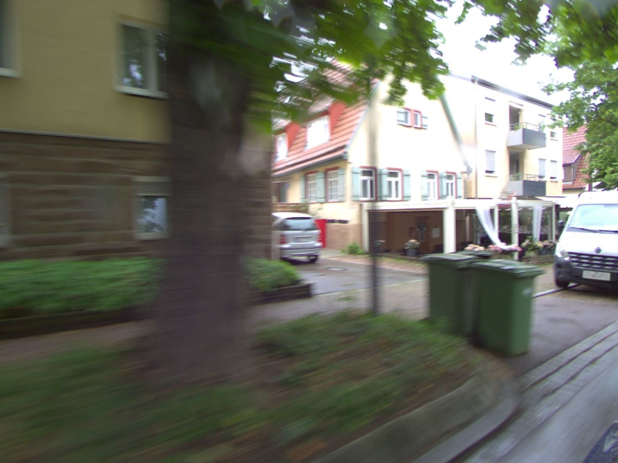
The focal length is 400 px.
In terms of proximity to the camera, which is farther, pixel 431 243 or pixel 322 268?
pixel 431 243

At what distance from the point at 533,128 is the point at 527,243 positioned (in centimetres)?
1054

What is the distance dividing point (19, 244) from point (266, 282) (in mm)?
4087

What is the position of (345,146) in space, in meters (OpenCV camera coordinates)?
(1.45, -3.25, 15.78)

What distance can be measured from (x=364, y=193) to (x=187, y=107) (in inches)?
580

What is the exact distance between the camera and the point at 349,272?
10.9 metres

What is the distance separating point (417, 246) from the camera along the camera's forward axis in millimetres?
17044

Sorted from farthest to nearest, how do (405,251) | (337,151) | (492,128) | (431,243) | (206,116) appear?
(492,128)
(431,243)
(337,151)
(405,251)
(206,116)

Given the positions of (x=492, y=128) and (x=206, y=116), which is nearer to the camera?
(x=206, y=116)

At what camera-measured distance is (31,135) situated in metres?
6.54

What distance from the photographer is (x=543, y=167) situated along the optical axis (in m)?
26.3

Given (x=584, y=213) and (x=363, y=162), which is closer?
(x=584, y=213)

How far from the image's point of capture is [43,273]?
5.53 meters

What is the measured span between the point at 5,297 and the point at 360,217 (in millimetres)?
12993

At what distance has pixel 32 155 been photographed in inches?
258

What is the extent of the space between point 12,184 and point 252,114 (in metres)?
5.64

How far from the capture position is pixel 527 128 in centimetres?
2251

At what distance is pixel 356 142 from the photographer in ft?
53.1

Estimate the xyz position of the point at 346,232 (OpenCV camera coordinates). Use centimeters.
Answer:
(152, 4, 1592)

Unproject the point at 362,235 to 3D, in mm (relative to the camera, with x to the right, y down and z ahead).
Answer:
(2201, 144, 16251)

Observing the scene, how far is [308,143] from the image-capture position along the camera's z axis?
19.1m

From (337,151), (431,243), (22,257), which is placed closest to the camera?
(22,257)

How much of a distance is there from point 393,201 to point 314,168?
4.60 m
